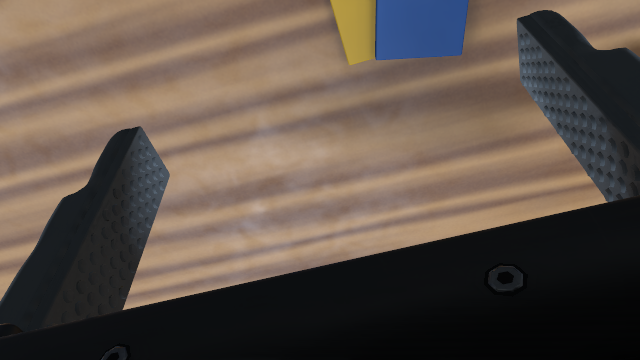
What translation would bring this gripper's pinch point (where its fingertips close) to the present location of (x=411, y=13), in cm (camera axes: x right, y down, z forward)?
(7.8, -12.3, 29.3)

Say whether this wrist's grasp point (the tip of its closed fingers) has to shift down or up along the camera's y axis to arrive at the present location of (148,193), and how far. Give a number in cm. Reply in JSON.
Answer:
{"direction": "down", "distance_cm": 2.7}

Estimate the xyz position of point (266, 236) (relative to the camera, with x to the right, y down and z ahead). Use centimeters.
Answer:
(-6.6, 6.9, 62.6)

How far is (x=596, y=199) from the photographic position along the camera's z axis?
60.3cm

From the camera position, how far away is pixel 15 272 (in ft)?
2.144

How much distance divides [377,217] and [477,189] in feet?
0.395

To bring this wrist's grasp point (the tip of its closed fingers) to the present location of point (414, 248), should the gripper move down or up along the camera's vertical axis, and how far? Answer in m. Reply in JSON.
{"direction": "down", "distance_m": 0.032}

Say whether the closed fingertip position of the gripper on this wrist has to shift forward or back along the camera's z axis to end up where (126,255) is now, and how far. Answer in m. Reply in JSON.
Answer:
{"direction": "back", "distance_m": 0.023}

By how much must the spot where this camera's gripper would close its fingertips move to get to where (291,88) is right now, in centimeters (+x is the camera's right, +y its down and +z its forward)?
(-3.0, -6.8, 35.2)

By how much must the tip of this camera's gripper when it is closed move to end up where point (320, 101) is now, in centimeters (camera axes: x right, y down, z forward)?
(-0.1, -5.6, 36.2)

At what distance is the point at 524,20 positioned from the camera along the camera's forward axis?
0.437 ft

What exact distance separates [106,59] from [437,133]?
1.107ft

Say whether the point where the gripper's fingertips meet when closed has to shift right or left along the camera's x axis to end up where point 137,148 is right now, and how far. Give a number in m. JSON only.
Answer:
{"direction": "left", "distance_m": 0.055}

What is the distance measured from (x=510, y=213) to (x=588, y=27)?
23.1 centimetres

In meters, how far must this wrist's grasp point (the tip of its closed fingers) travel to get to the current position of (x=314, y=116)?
0.375

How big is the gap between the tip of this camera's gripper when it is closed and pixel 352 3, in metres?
0.323

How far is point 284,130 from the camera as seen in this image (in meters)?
0.533

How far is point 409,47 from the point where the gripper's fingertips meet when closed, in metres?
0.337

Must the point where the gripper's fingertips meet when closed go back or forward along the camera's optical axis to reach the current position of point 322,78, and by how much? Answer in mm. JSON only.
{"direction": "forward", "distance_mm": 346}

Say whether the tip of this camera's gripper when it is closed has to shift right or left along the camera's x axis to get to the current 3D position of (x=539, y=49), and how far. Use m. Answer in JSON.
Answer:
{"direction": "right", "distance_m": 0.051}
